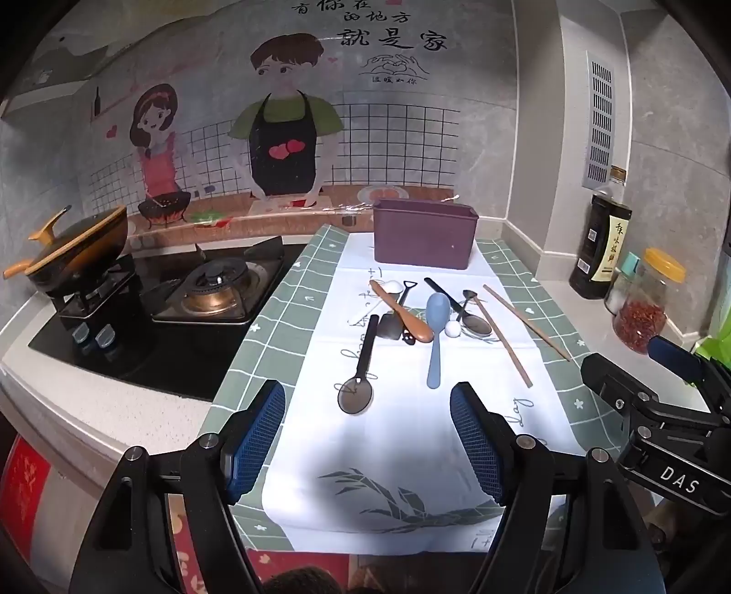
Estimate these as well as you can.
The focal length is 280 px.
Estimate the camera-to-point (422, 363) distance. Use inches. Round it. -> 12
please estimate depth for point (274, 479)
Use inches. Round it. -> 8
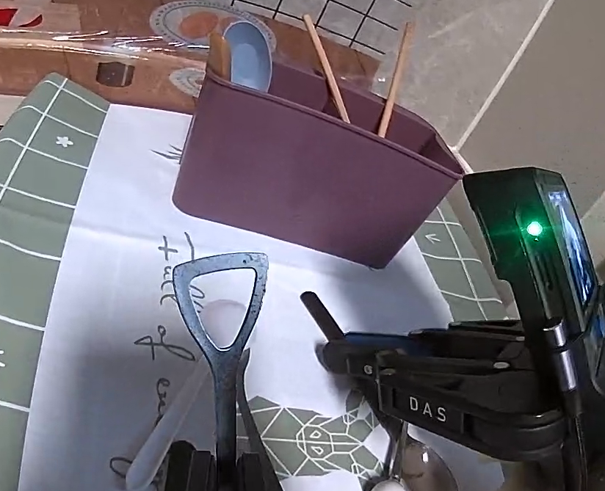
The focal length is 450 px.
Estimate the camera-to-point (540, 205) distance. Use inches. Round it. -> 6
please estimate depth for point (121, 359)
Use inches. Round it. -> 8
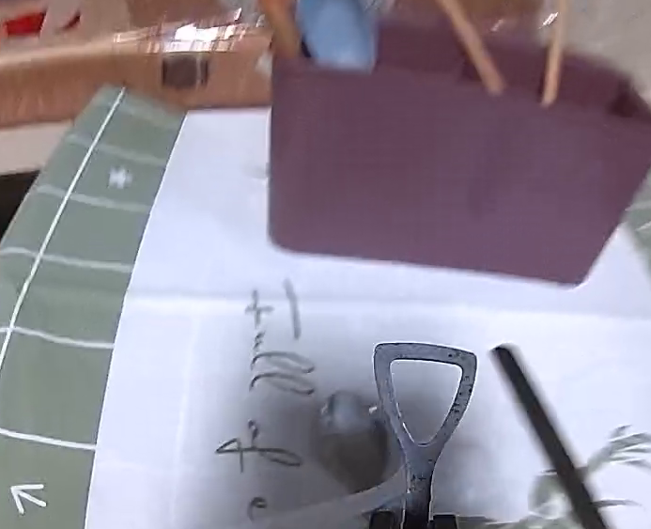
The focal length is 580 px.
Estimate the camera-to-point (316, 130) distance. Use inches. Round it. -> 10
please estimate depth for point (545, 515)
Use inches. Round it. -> 8
